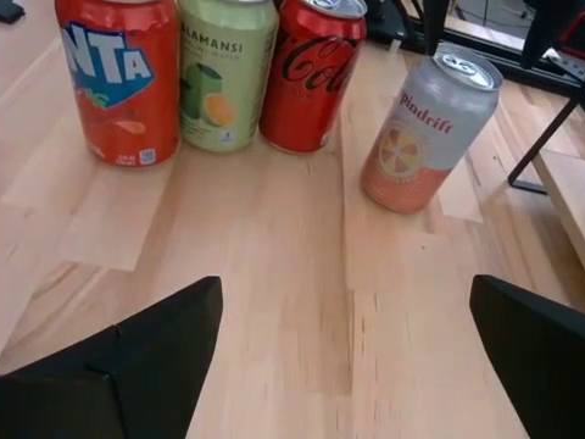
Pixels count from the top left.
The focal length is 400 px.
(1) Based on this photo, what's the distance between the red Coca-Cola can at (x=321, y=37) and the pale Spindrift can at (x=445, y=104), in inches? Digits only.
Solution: 3.8
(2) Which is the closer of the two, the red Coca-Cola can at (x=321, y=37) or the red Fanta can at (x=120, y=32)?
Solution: red Fanta can
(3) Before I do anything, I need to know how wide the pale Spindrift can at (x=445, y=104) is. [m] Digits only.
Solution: 0.062
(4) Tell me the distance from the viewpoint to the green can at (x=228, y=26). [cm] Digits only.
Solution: 24.4
